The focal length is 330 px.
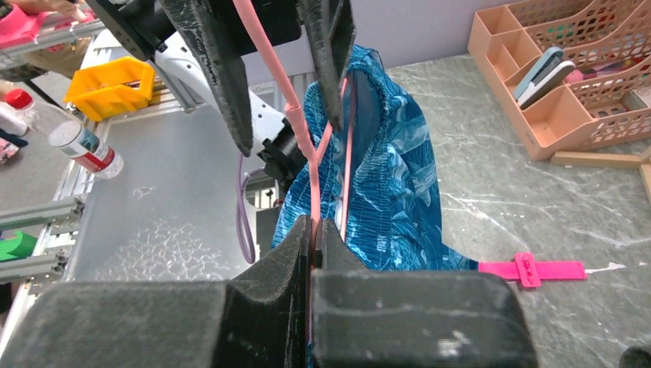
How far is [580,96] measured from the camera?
590 mm

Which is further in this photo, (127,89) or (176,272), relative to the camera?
(127,89)

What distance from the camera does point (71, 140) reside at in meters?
0.61

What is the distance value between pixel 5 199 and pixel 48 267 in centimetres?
172.8

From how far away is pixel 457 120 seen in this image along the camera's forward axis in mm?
659

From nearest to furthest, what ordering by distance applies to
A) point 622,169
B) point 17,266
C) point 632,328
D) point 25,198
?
point 632,328 → point 622,169 → point 17,266 → point 25,198

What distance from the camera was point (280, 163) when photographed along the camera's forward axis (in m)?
0.51

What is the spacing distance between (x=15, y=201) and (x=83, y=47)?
126.7 centimetres

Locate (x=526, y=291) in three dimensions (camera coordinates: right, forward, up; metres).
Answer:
(0.286, 0.484, -0.160)

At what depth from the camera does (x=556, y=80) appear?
0.55 m

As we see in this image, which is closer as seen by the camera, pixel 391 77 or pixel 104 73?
pixel 391 77

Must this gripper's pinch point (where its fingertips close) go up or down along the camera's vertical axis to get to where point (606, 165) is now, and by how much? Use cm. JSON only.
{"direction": "up", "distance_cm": 4.8}

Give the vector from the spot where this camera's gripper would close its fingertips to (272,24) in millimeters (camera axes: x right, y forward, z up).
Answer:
(-28, 38, 108)

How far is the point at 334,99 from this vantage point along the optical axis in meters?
0.16

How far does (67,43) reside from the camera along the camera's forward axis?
1063mm

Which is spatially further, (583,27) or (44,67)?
(44,67)

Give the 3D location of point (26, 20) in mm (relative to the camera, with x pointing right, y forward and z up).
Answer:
(-963, 1043, 512)

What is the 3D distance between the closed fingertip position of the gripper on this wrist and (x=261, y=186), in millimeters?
511

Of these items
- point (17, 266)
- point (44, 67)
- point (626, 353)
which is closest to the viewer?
point (626, 353)

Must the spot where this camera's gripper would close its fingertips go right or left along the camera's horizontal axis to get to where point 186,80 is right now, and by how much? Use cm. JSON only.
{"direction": "left", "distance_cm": 20.2}

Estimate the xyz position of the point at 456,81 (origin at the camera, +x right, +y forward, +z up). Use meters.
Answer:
(0.268, 0.712, 0.217)

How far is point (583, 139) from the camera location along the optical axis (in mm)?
550

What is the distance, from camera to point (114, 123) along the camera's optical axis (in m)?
0.81

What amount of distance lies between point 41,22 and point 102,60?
32.2 centimetres

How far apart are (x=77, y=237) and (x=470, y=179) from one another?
2.509 ft

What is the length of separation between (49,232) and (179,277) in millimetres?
333

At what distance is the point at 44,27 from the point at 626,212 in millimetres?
1561
